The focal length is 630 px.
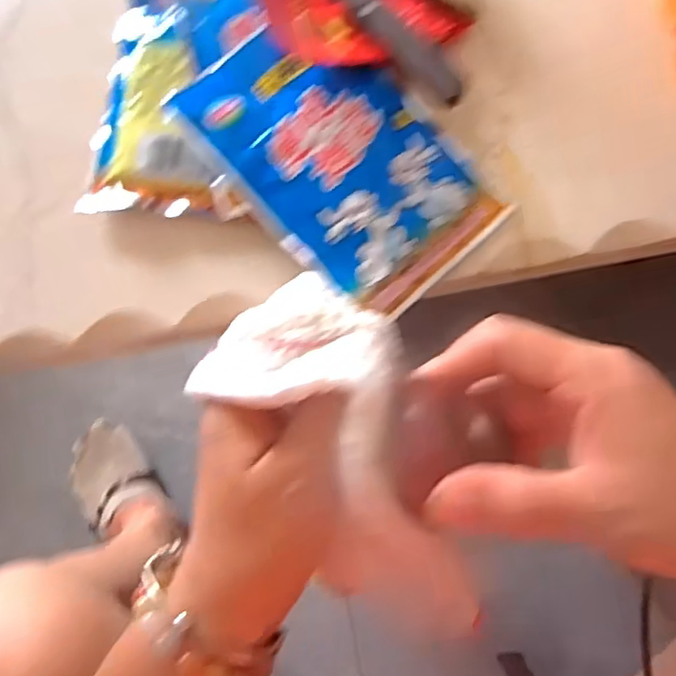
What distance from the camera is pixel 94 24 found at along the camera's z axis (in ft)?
1.152

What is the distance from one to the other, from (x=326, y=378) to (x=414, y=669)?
624mm

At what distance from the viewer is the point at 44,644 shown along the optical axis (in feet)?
1.049

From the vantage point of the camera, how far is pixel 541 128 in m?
0.317

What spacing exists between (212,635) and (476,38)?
305 millimetres

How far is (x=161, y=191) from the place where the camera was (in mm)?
304

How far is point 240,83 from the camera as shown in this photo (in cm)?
29.3

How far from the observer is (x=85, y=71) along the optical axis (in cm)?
34.3

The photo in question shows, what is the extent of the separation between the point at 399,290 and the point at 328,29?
5.16 inches

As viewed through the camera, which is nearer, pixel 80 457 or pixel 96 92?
pixel 96 92

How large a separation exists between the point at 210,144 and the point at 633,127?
0.208 metres

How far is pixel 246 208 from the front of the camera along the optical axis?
0.286 metres

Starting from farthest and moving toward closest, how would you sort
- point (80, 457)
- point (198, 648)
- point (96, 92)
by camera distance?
point (80, 457)
point (96, 92)
point (198, 648)

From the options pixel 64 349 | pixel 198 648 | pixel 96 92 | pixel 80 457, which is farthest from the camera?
pixel 80 457

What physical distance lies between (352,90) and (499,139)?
0.262ft

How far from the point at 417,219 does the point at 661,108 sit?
14.1cm

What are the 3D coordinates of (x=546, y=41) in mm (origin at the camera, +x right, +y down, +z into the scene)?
(108, -153, 326)

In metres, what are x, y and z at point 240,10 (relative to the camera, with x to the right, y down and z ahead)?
(-0.047, -0.159, 0.306)

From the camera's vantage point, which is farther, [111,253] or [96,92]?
[96,92]

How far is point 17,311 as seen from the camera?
30.0 centimetres

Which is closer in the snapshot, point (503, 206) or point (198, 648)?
point (198, 648)

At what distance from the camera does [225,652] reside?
0.708ft

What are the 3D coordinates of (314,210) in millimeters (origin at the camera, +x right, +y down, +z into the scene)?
(-11, -57, 284)
